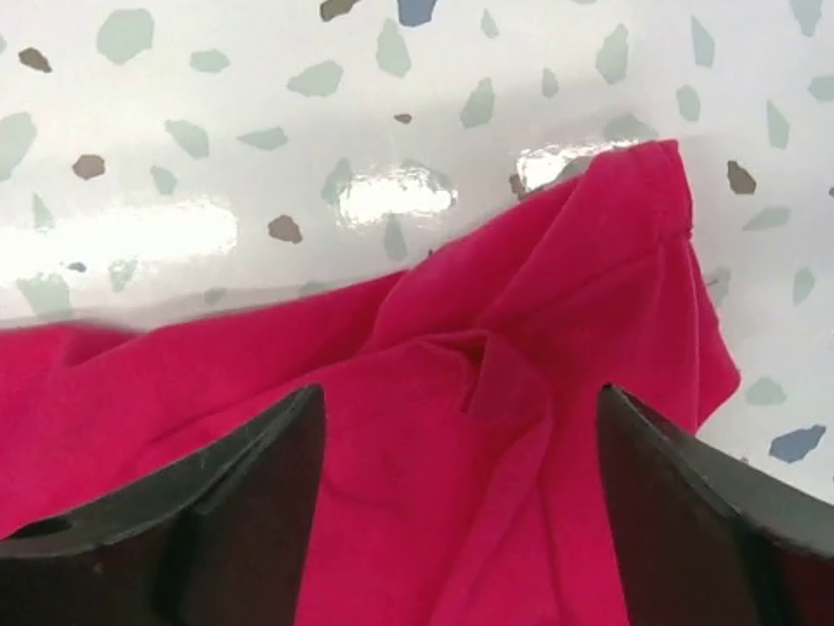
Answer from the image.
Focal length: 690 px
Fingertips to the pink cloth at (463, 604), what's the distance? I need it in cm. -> 9.8 centimetres
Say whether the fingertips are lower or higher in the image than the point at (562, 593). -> higher
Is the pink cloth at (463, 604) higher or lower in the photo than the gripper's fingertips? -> lower
